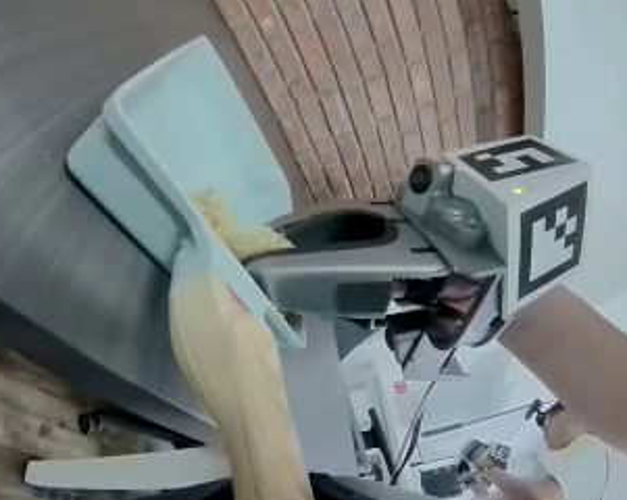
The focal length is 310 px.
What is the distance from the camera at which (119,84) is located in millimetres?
149

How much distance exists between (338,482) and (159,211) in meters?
0.111

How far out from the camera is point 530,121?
816mm

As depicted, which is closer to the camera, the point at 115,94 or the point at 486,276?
the point at 115,94

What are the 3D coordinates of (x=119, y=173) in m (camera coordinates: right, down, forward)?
(-0.063, -0.028, 0.095)

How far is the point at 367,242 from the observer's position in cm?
16.3

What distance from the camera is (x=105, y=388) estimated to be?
0.284 feet

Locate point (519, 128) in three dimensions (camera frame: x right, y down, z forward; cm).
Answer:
(63.6, -40.2, 91.8)

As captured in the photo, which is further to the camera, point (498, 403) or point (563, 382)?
point (498, 403)

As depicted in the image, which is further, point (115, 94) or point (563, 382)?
point (563, 382)

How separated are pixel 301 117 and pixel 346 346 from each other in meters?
0.796

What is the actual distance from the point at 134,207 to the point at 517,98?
43.15 inches

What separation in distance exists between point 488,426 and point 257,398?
278.4 cm

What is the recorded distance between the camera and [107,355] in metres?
0.082

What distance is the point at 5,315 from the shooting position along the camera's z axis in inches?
2.33

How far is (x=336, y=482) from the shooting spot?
82 mm

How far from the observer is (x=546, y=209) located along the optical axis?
13.6 cm

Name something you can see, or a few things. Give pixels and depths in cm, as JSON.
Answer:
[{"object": "pan", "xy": [165, 142], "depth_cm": 17.2}, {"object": "handle", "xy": [255, 467], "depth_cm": 7.2}]
